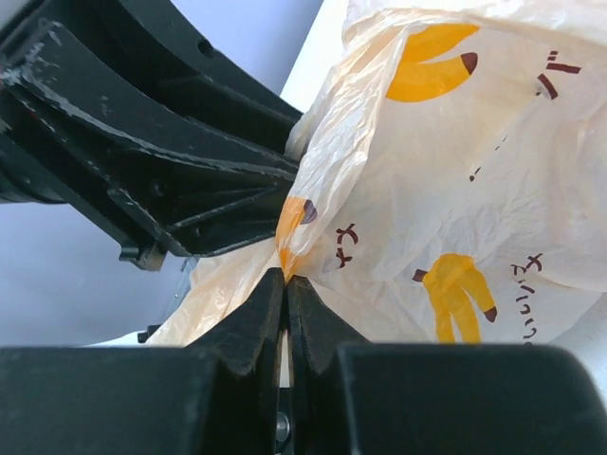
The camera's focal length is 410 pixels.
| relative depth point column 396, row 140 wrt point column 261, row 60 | -47.7 cm |
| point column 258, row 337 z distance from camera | 8.3 cm |
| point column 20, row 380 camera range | 3.1 cm |
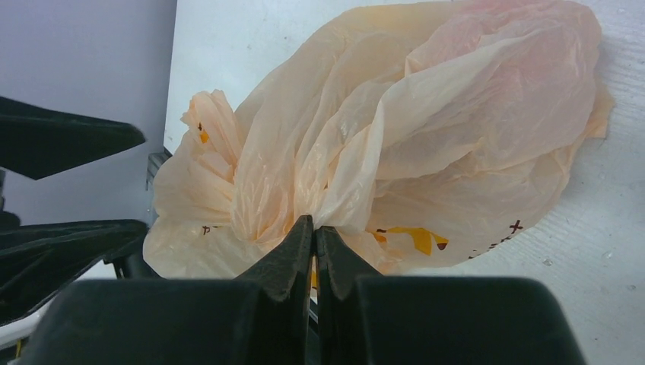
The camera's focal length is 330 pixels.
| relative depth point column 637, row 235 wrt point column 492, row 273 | -5.9 cm |
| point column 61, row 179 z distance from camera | 61.0 cm |
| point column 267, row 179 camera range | 15.6 cm |
